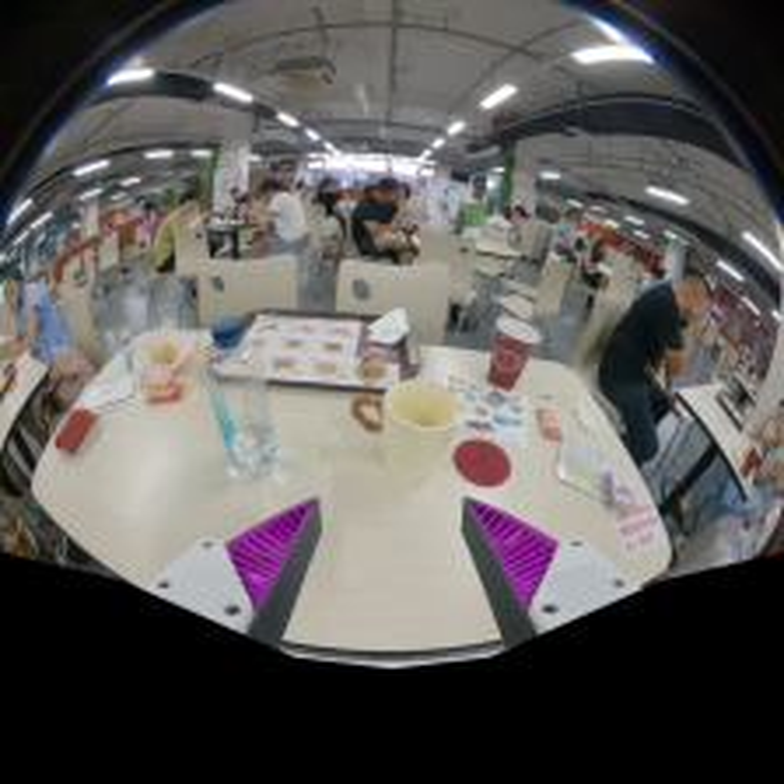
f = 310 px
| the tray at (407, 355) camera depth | 59.7 cm |
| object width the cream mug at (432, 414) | 10.7 cm |
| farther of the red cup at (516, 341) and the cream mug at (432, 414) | The red cup |
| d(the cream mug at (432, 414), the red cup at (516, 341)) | 23.4 cm |
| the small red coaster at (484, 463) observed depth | 42.8 cm |
